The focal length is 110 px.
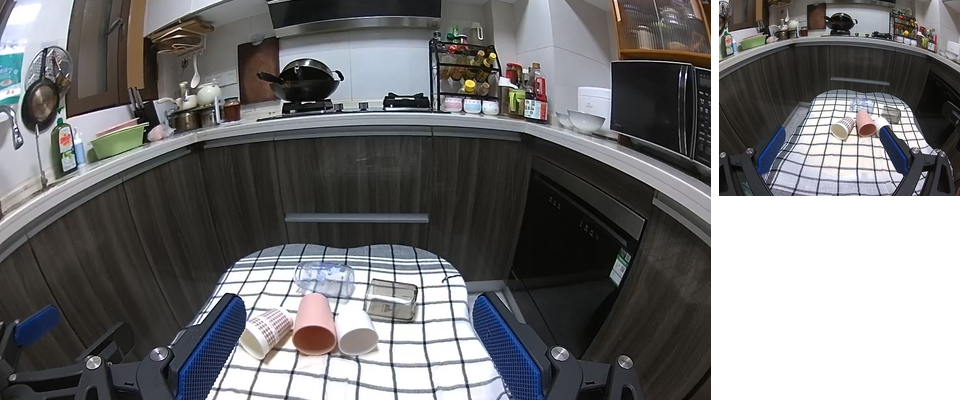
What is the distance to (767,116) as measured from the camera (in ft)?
2.457

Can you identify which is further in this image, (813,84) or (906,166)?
(813,84)

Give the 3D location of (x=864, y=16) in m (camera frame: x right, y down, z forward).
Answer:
(0.341, -1.041, 1.169)

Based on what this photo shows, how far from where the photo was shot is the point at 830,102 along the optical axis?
65.5 cm

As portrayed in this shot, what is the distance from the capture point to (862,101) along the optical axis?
2.005ft

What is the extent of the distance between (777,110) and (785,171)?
727mm

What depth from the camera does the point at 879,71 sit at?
992 millimetres

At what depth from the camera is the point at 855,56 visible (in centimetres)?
95.3

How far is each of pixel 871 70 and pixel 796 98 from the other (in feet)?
2.842

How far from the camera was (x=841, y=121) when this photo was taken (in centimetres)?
43.4

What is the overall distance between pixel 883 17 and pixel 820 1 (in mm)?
853

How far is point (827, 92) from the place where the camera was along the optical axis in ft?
2.461

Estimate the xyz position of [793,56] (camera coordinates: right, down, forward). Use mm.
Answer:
(-463, -419, 1023)

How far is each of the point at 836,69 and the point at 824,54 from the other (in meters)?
0.177

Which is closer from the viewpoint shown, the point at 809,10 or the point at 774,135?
the point at 774,135

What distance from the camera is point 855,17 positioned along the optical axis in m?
1.194

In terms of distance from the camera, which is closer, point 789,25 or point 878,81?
point 878,81

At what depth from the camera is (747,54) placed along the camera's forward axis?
18.06 inches

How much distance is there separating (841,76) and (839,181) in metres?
0.924

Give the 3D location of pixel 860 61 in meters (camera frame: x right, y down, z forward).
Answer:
(0.196, -0.324, 0.971)

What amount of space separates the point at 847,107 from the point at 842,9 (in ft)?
4.297

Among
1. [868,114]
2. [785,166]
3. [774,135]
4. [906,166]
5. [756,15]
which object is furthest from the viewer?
[756,15]

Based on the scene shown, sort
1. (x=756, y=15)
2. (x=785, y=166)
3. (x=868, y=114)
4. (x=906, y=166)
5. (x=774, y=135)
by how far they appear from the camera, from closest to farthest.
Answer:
(x=906, y=166)
(x=774, y=135)
(x=785, y=166)
(x=868, y=114)
(x=756, y=15)
